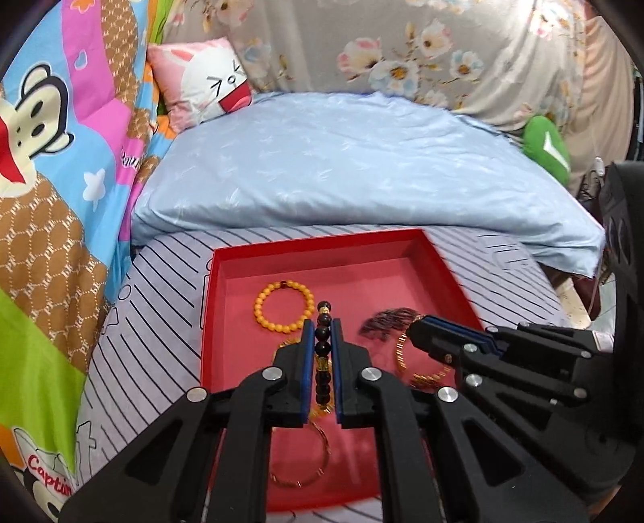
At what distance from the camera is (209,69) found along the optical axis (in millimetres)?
547

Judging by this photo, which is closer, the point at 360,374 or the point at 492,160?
the point at 360,374

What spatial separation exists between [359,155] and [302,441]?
0.47 metres

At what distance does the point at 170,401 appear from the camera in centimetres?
17.5

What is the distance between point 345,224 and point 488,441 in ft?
1.08

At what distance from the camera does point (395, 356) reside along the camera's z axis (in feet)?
0.73

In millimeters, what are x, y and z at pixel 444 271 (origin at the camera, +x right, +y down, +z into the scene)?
(132, 11, 243)

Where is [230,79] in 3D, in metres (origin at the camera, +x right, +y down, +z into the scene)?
(-0.304, -0.612, 0.625)

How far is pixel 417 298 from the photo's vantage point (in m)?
0.27

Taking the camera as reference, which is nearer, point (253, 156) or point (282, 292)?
point (282, 292)

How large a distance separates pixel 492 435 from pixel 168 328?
0.29 metres

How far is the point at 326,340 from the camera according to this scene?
122mm

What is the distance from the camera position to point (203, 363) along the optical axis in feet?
0.53

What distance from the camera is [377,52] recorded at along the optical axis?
71.3 cm

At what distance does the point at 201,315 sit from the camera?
0.24 m

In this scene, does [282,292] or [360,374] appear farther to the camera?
[282,292]

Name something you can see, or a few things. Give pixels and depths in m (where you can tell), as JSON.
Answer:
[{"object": "light blue quilt", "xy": [342, 161], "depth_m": 0.430}, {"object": "red tray", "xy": [207, 322], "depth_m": 0.193}, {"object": "pink cushion", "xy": [209, 89], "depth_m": 0.576}, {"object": "dark bead bracelet", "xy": [323, 346]}, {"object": "orange bead bracelet", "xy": [264, 298]}, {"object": "green cushion", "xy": [548, 149]}]

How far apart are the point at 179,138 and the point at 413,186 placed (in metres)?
0.61
